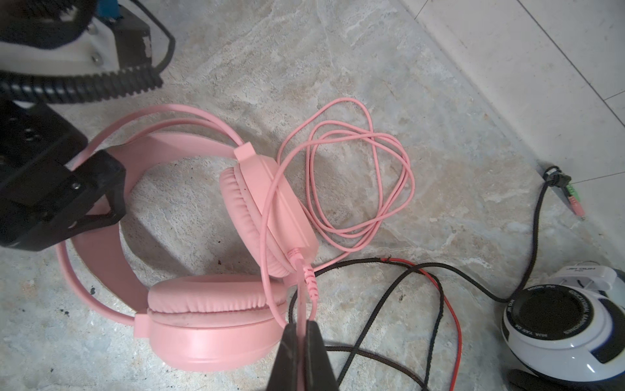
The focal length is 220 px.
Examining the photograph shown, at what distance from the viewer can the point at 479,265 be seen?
282 millimetres

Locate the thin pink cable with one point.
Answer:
(358, 176)

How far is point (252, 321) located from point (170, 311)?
52mm

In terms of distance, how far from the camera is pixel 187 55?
0.829ft

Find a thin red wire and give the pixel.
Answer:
(458, 325)

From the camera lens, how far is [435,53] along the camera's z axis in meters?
0.315

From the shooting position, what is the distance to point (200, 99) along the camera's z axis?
249mm

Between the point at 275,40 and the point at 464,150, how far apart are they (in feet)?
0.935

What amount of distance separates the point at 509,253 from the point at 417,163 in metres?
0.168

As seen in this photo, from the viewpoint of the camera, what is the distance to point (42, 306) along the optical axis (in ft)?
0.657

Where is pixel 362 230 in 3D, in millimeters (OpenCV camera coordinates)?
(72, 23, 258)

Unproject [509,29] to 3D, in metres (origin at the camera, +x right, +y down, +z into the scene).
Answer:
(0.262, -0.213, 0.277)

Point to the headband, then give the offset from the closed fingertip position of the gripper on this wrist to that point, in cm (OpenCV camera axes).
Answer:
[111, 267], offset (-17.7, -0.1, 11.2)

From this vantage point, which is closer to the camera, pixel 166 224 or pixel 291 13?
pixel 166 224

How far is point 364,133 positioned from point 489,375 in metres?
0.313

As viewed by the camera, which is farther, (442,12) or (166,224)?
(442,12)

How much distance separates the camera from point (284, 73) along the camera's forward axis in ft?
0.887

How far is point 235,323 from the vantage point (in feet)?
0.451

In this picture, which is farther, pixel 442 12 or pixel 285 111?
pixel 442 12

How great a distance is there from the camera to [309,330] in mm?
86
